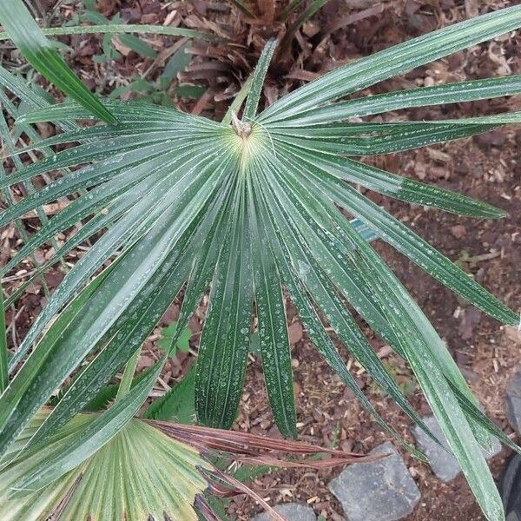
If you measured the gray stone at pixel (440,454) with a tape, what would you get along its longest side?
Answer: 116 millimetres
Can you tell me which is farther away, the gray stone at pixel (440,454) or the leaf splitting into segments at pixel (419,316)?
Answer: the gray stone
